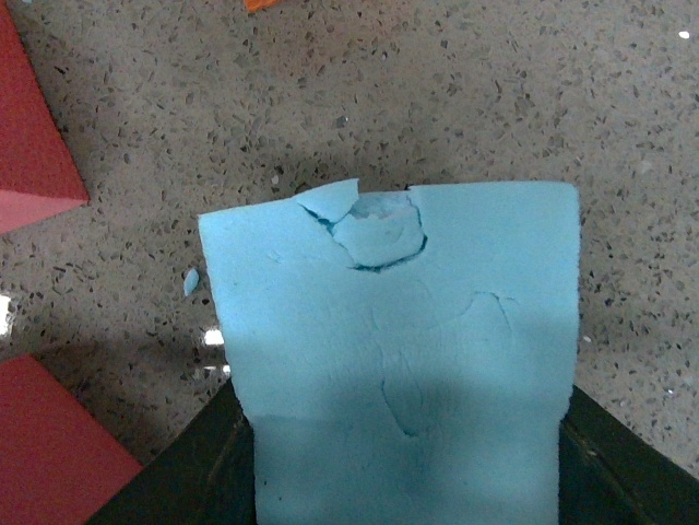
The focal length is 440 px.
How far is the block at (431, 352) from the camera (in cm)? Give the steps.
Real size ≈ 5.6 cm
Edge pixels: (226, 352), (576, 352)
Size in pixels = 576 - 226 = 350 px
Depth = focal length * real size / size in pixels = 440 * 5.6 / 350 = 7.0 cm
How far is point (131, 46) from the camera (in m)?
0.123
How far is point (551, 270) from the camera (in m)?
0.069
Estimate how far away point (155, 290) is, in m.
0.125
